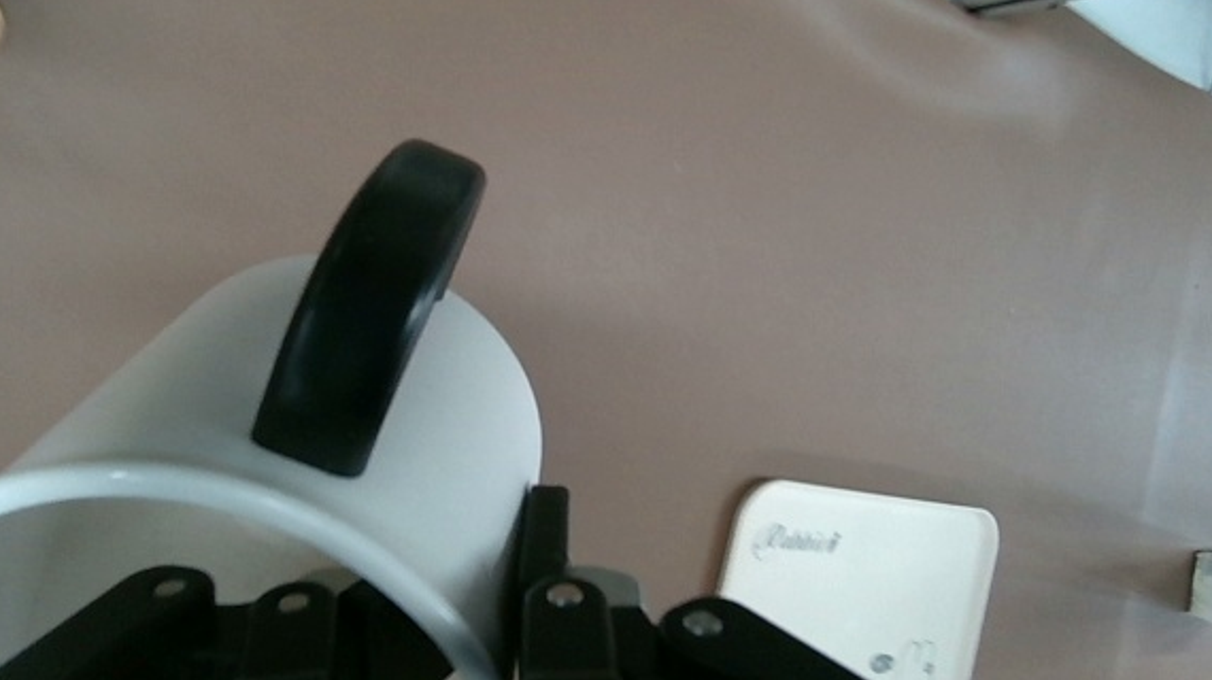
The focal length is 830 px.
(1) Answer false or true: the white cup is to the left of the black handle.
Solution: true
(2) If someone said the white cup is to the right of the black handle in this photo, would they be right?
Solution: no
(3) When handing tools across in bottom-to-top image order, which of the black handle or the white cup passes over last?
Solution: the black handle
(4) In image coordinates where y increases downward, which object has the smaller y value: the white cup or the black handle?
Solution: the black handle
